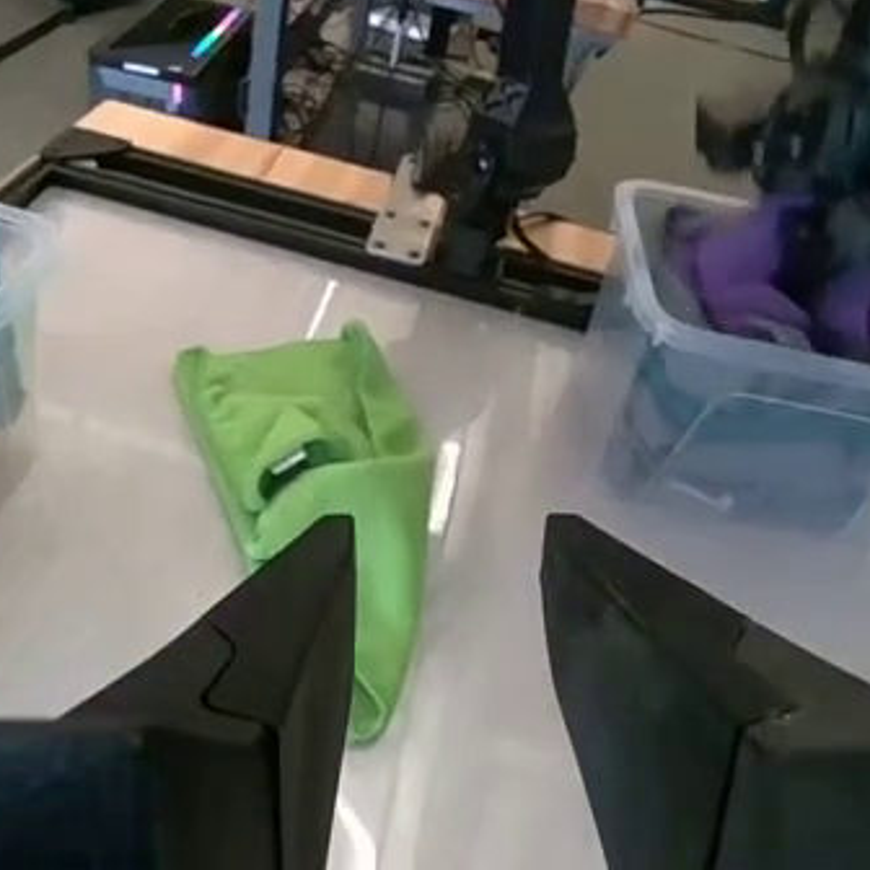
Prompt: Along the approach axis only, how far from the fingertips to the green towel at (312, 467)? Use cm. Number only.
Response: 34.5

Prompt: Sideways distance, fingertips to the green towel at (312, 467)? Use cm.
Response: 5.1 to the left

